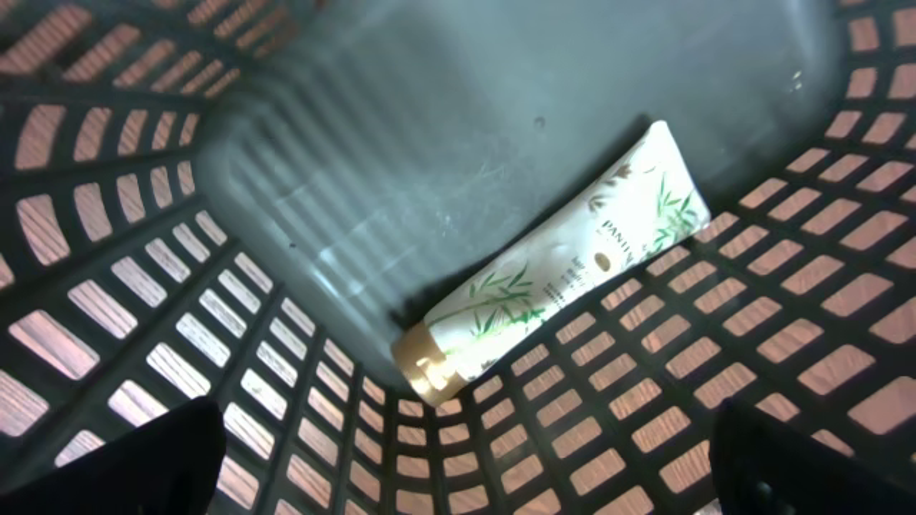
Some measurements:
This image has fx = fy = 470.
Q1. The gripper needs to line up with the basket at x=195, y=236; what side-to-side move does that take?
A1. 131 millimeters to the left or so.

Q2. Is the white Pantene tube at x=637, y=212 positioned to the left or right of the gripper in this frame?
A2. Right.

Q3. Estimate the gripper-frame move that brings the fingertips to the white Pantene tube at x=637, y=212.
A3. You'd move 103 millimeters to the right, 22 millimeters down and 181 millimeters forward.

